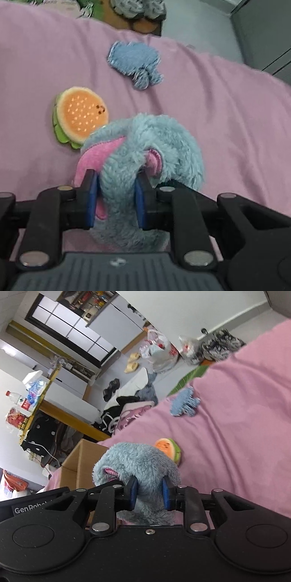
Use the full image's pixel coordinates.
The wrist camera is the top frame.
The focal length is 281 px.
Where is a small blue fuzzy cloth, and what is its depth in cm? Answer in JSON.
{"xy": [137, 64], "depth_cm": 31.1}
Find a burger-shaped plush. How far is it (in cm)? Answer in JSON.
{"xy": [80, 117], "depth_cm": 25.7}
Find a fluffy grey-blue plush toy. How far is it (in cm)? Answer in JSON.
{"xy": [150, 145], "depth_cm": 13.7}
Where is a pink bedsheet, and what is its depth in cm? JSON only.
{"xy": [7, 70], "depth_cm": 27.4}
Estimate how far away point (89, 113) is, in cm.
26.0
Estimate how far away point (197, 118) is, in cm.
33.2
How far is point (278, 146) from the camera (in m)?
0.365
